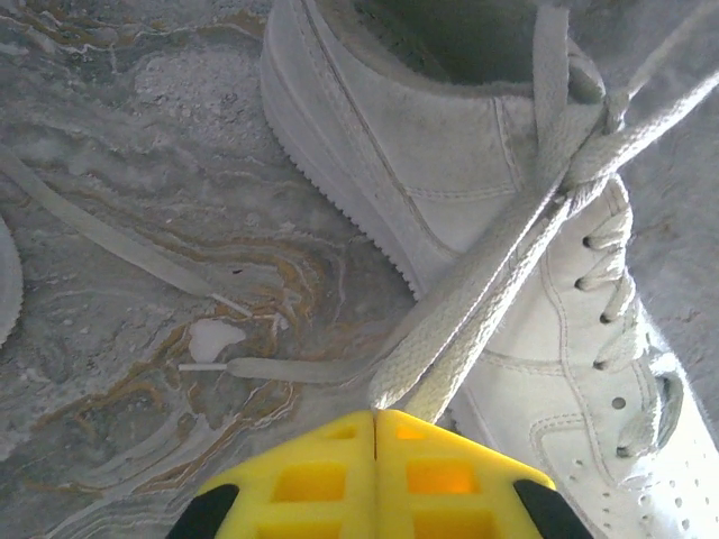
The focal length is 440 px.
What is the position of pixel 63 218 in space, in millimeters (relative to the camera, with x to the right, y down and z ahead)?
(-121, -21, 174)

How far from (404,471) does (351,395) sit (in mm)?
119

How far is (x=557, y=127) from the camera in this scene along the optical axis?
0.10 meters

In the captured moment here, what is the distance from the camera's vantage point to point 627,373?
12.4 centimetres

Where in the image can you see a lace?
(483, 281)

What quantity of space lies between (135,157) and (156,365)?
0.291 feet

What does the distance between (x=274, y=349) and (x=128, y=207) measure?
3.35 inches

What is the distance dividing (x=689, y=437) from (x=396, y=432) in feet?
0.36

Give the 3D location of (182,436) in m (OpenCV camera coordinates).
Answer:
(-0.070, 0.064, 0.168)

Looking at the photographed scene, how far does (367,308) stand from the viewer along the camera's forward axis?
7.66 inches

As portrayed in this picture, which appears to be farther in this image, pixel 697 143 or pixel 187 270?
pixel 697 143

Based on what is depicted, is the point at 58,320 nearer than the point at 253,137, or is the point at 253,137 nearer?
the point at 58,320

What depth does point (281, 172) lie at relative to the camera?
20.0 centimetres

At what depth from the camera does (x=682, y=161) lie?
253 millimetres

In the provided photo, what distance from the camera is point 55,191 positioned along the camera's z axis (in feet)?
0.58

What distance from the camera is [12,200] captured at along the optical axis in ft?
0.57

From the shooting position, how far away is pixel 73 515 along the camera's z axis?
0.15 m
